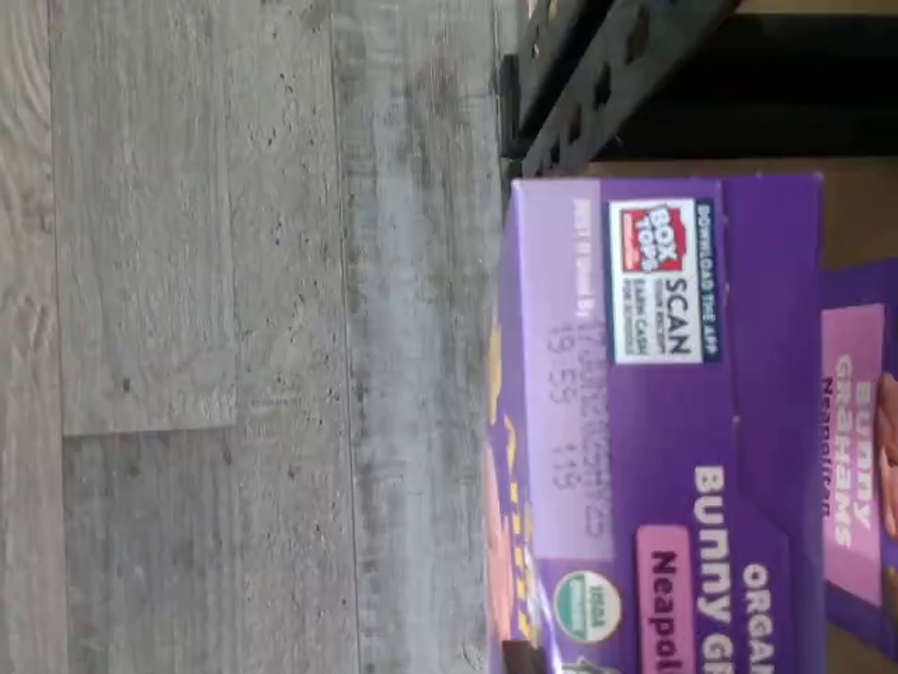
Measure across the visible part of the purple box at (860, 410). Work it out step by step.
True size ≈ 13.4 cm
Opposite edges: (860, 267), (860, 638)
Size in pixels = 638 - 267 = 371 px
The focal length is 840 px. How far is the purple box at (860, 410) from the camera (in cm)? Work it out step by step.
Distance from the camera = focal length * true size / size in pixels = 840 * 13.4 / 371 = 30.3 cm
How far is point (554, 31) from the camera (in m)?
0.32
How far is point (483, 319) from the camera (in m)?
0.45
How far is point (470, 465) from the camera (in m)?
0.44
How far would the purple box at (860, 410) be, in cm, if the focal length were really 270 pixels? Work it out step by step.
Distance from the camera = focal length * true size / size in pixels = 270 * 13.4 / 371 = 9.8 cm
